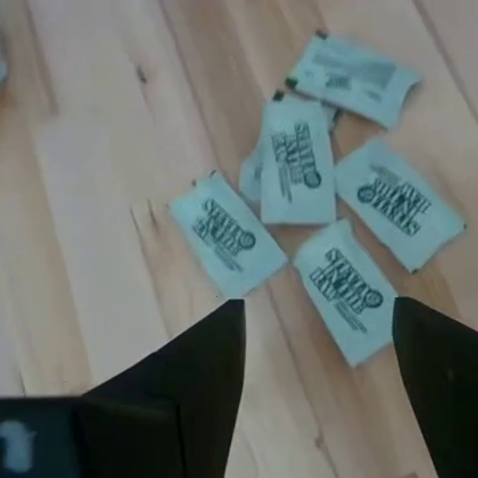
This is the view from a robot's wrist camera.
**Question:** In this photo, which way must the green-and-white Stevia packet located at (385, 191) travel vertically to reach the green packet located at (348, 286): up or down?
**Answer:** down

**Question:** The green-and-white Stevia packet located at (385, 191) is the destination. Which way should the sweetener packet located at (298, 159) be pushed: left or right?
**Answer:** right

**Question:** Considering only width, is the green-and-white Stevia packet located at (385, 191) narrow enough to pass between fingers opened to 7.7 cm? (yes/no)
**Answer:** yes

**Question:** Ignoring horizontal offset, is the sweetener packet located at (298, 159) down or up from the green packet located at (348, 286) in the frame?
**Answer:** up

**Question:** Would you say the green packet located at (348, 286) is narrower than 2 cm? (yes/no)
**Answer:** no

**Question:** Is the sweetener packet located at (298, 159) skinnier than 2.1 cm? (yes/no)
**Answer:** no

